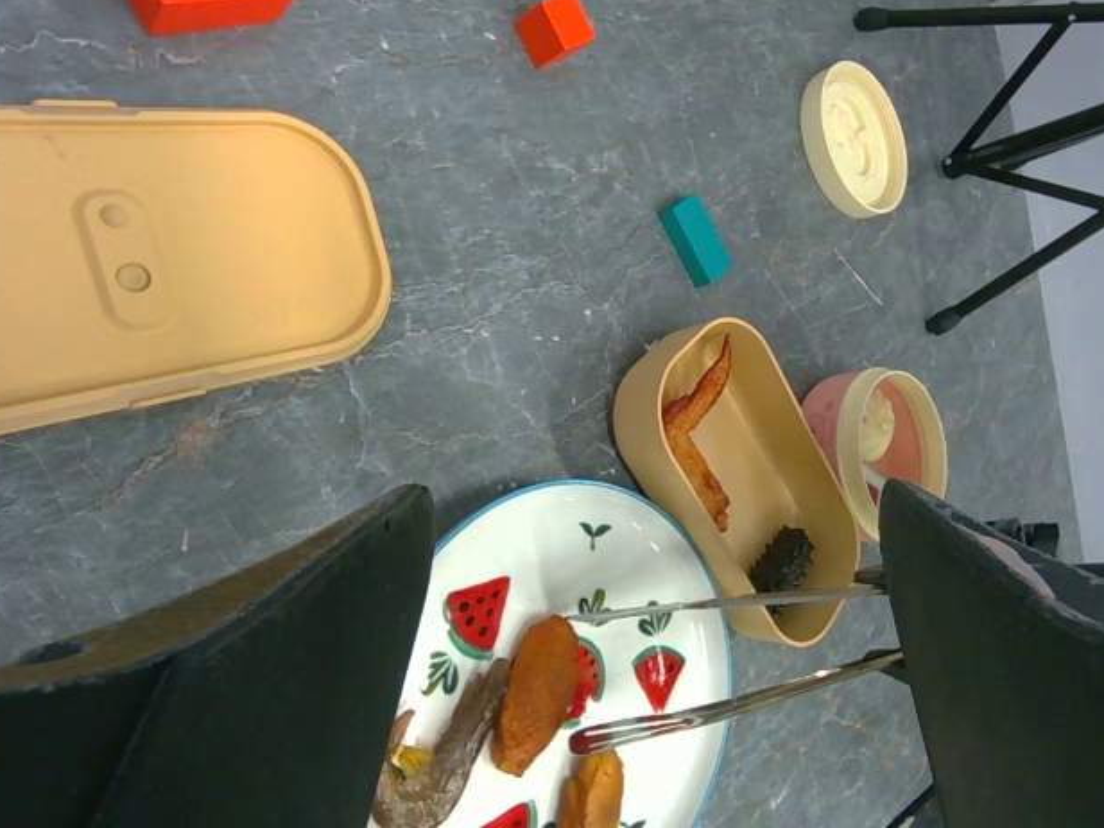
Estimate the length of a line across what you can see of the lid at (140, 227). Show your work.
True span ≈ 10.2 cm
Edges: (140, 110), (140, 404)
Apparent span = 404 - 110 = 294 px
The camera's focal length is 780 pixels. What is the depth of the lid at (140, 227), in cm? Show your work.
Distance from the camera = focal length * true span / apparent span = 780 * 10.2 / 294 = 27.1 cm
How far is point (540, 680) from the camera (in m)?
0.340
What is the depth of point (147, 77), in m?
0.280
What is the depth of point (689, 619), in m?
0.417
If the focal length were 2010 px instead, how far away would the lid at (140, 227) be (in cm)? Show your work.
Distance from the camera = focal length * true span / apparent span = 2010 * 10.2 / 294 = 69.7 cm
